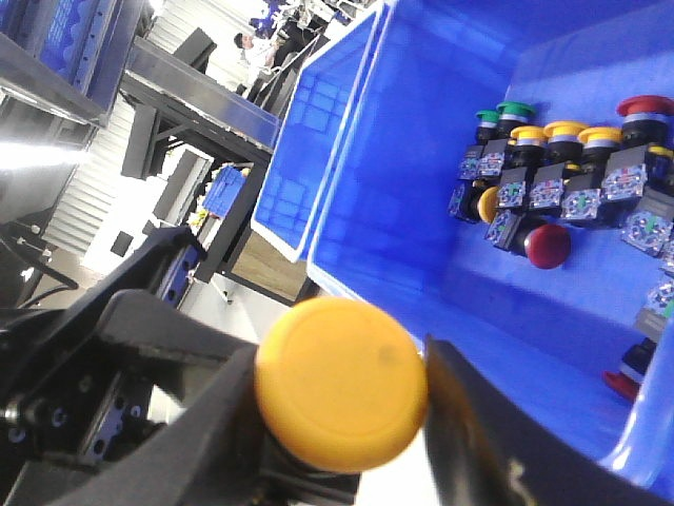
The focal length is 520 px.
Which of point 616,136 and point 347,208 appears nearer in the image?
point 616,136

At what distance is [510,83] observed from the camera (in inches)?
23.31

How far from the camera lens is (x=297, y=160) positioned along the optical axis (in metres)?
1.023

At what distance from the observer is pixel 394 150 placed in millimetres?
566

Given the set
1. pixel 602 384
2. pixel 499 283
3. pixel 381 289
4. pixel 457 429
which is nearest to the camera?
pixel 457 429

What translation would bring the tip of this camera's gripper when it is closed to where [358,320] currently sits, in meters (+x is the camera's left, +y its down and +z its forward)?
(-0.003, -0.014, 0.002)

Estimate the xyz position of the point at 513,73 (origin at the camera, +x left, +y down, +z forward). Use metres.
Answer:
(-0.203, -0.190, 0.591)

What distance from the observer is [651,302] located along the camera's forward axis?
326mm

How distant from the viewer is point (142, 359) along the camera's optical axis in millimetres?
176

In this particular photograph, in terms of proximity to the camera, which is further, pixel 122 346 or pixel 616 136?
pixel 616 136

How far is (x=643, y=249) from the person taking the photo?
343mm

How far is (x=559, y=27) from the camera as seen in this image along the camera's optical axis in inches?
20.31

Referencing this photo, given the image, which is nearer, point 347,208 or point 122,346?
point 122,346

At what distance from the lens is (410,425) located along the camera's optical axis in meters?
0.107

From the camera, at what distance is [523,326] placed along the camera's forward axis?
0.461 meters

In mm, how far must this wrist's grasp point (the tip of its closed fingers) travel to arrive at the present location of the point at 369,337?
11

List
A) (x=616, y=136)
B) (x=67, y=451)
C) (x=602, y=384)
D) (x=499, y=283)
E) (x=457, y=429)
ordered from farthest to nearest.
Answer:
(x=499, y=283)
(x=616, y=136)
(x=602, y=384)
(x=67, y=451)
(x=457, y=429)

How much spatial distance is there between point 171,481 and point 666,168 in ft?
1.257

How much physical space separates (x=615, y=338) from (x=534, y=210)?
132 mm

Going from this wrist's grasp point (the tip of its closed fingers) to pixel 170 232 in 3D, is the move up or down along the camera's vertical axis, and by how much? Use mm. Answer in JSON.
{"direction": "up", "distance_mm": 36}

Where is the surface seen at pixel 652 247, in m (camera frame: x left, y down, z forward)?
(-0.206, 0.004, 0.338)

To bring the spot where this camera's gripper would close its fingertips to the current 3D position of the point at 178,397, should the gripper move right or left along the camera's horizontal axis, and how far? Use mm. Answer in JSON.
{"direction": "left", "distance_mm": 57}

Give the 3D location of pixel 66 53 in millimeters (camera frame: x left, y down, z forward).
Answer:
(411, -289, 806)

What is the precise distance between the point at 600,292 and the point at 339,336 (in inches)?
13.67

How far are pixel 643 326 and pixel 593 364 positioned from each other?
0.074 metres

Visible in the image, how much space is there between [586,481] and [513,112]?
1.666ft

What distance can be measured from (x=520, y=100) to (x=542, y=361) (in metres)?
0.290
